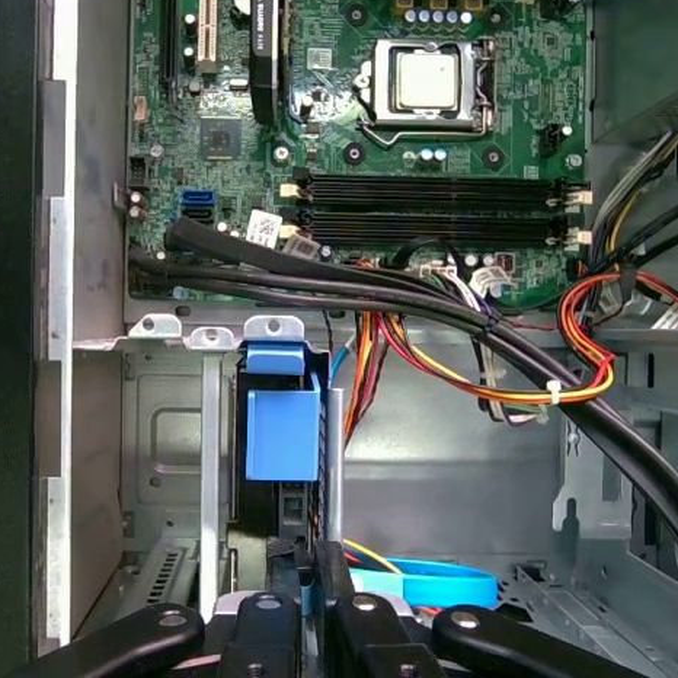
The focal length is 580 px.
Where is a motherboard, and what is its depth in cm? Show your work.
Position in the image: (339, 121)
Endpoints: (130, 142), (584, 142)
Apparent span = 584 - 130 = 454 px
Actual span ≈ 24.5 cm
Depth = focal length × actual span / apparent span = 580 × 24.5 / 454 = 31.3 cm
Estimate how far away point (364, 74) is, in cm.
30.7
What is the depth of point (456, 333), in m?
0.325
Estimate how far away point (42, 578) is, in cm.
15.5
